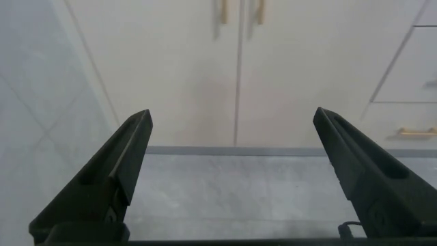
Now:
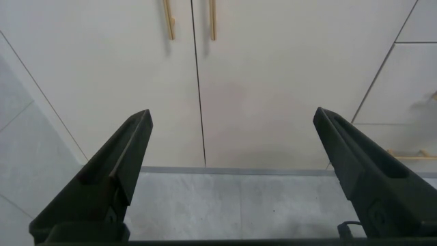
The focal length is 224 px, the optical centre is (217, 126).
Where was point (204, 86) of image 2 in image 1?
[244, 67]
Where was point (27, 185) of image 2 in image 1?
[83, 158]
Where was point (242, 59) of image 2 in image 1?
[280, 41]
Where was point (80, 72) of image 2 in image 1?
[136, 55]
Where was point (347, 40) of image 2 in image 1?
[372, 24]
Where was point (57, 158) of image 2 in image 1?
[103, 136]
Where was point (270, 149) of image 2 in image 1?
[296, 128]
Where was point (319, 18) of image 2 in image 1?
[350, 5]
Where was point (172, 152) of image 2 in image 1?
[206, 132]
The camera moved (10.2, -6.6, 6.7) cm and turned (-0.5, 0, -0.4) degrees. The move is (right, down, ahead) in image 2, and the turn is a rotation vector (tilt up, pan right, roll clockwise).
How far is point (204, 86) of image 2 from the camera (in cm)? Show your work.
Same point in image 1: (244, 67)
Lens distortion: small
With the camera's turn undone = (244, 67) rotated by (0.5, 0, 0.4) degrees = (244, 65)
Parallax in x = 244 − 204 = 40 px
Pixels from centre = 244 − 217 = 27 px
Depth = (focal length × move right − pixels from centre × move ahead) ÷ parallax = (224 × 10.2 − 27 × 6.7) ÷ 40 = (2284.8 − 180.9) ÷ 40 = 2103.9 ÷ 40 = 52.6 cm
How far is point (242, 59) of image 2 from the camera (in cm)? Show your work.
Same point in image 1: (280, 41)
Lens distortion: small
With the camera's turn undone = (280, 41) rotated by (0.5, 0, 0.4) degrees = (281, 39)
Parallax in x = 281 − 242 = 39 px
Pixels from centre = 281 − 217 = 64 px
Depth = (focal length × move right − pixels from centre × move ahead) ÷ parallax = (224 × 10.2 − 64 × 6.7) ÷ 39 = (2284.8 − 428.8) ÷ 39 = 1856 ÷ 39 = 47.6 cm
